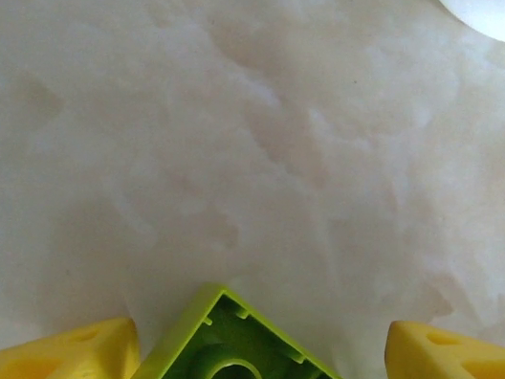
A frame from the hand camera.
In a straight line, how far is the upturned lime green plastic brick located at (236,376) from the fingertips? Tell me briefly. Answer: 0.4 inches, roughly.
